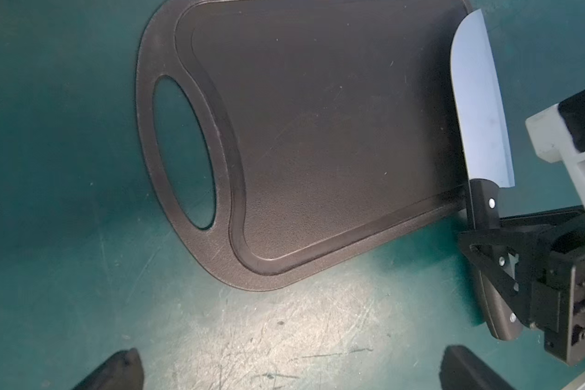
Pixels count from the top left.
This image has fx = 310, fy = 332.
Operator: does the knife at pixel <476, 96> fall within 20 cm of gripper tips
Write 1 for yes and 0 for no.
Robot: 0
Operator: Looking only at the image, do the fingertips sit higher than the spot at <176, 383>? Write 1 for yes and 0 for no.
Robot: 1
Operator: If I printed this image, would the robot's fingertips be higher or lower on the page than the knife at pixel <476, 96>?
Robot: lower
